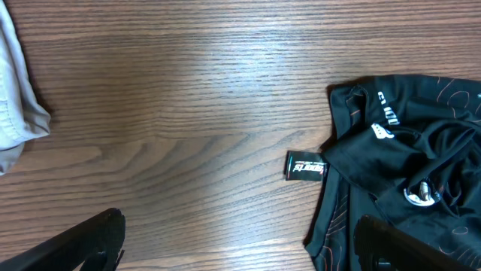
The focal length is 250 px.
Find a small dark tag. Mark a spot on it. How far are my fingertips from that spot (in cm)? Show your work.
Where the fingertips would meet: pixel (238, 222), depth ≈ 9.5 cm
Small dark tag: pixel (306, 166), depth ≈ 24.6 cm
Ahead = object depth - fingertip depth = 24.6 - 9.5 = 15.1 cm
Right of the fingertips ≈ 6.6 cm
Down from the fingertips ≈ -0.3 cm
Total distance = √(ahead² + right² + down²) = √(15.1² + 6.6² + (-0.3)²) = 16.5 cm
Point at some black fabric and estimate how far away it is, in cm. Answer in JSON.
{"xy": [419, 147], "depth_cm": 22.4}
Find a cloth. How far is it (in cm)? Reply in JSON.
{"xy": [24, 117], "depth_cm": 17.2}
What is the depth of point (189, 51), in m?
0.20
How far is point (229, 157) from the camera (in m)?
0.23
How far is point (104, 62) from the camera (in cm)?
19.8
